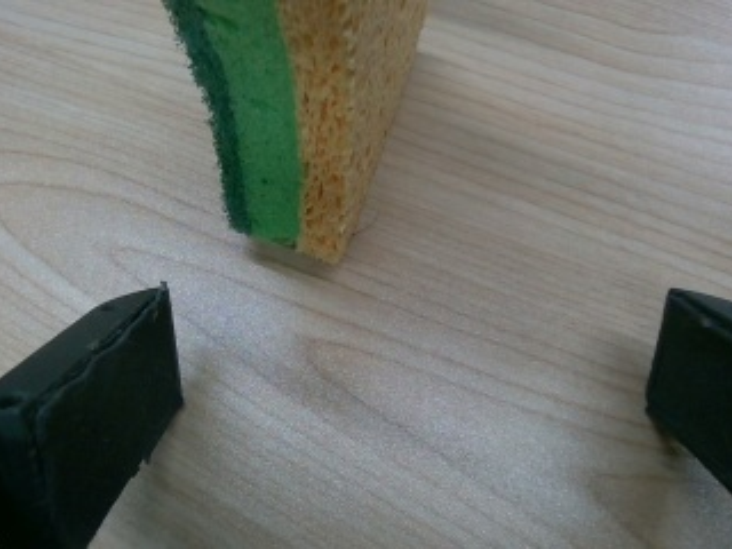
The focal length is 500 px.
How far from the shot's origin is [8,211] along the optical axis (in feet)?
0.386

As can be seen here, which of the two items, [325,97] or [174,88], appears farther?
[174,88]

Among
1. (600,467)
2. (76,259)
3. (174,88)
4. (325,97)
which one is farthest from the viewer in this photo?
(174,88)

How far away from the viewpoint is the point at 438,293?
0.106m

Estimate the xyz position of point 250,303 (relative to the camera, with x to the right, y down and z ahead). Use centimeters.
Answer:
(-2.4, 0.6, 10.6)

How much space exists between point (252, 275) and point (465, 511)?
0.063m

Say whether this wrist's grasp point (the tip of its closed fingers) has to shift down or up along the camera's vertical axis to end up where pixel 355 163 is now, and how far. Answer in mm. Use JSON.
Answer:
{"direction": "up", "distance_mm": 26}

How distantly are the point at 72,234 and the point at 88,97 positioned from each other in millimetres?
45

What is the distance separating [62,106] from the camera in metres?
0.133

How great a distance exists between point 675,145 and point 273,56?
107mm

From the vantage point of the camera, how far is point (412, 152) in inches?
4.87

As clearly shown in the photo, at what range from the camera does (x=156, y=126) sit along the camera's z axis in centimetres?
12.9

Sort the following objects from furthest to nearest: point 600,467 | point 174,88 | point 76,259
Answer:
1. point 174,88
2. point 76,259
3. point 600,467

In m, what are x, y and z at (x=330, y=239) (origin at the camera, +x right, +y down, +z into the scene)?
(-0.007, -0.007, 0.096)

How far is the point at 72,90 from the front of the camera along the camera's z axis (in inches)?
5.35

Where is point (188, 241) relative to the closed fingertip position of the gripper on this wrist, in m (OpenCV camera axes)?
(-0.049, -0.014, 0.001)

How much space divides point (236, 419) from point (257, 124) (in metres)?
0.054

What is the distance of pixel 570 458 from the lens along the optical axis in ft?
0.297

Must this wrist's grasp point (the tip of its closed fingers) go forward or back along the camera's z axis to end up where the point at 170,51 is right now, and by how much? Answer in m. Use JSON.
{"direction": "forward", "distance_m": 0.030}

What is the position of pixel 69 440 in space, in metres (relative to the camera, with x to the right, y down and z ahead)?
(-0.034, 0.019, 0.058)

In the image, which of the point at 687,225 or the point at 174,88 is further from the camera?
the point at 174,88

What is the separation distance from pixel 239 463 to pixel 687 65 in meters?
0.153

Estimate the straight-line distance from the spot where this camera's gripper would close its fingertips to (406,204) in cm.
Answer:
2.3

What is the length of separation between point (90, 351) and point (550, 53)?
5.37 inches

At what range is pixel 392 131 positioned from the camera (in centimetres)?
12.7

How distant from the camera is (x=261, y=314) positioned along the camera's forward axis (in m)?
0.105

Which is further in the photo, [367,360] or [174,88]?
[174,88]
